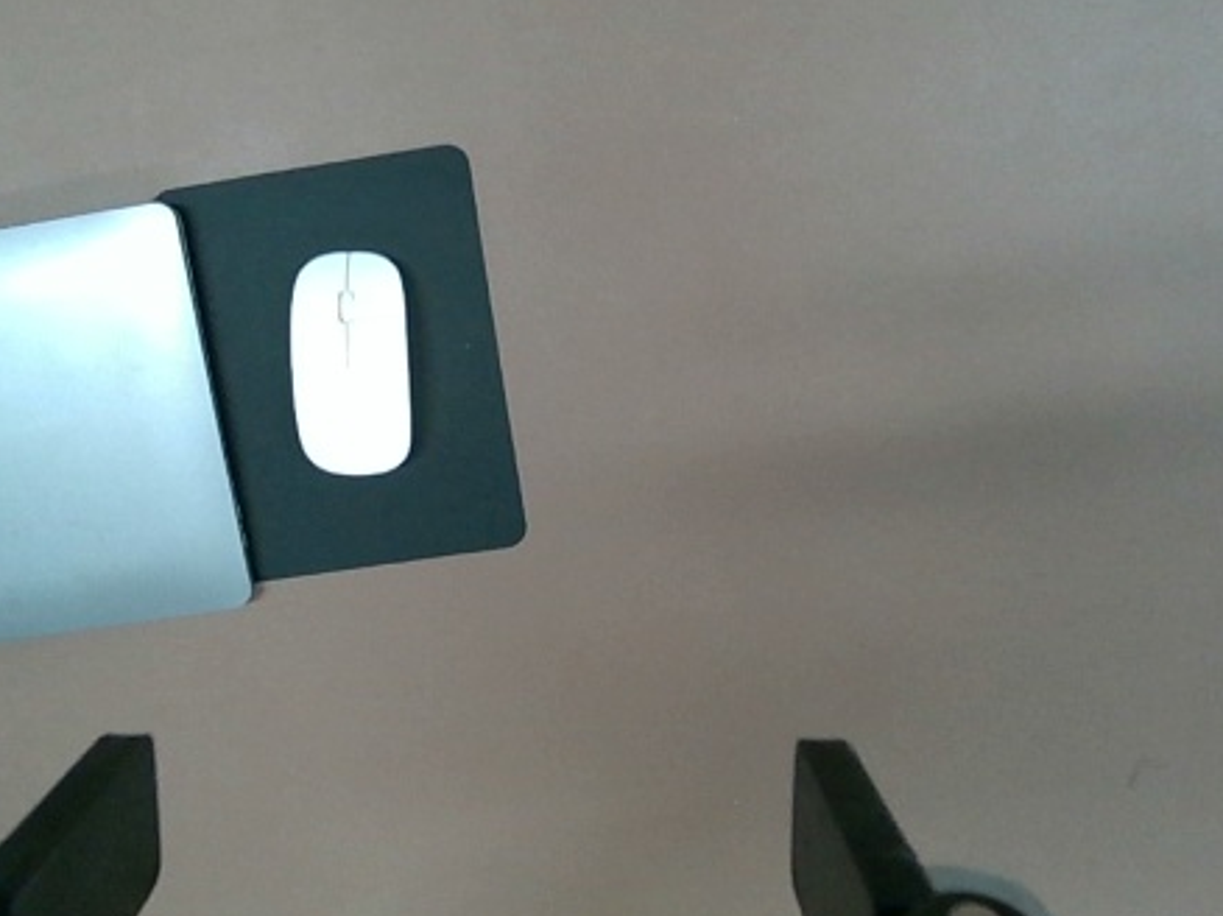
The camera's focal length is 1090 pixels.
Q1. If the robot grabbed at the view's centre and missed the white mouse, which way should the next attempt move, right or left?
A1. Left.

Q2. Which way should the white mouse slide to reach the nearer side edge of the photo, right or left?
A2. Left.

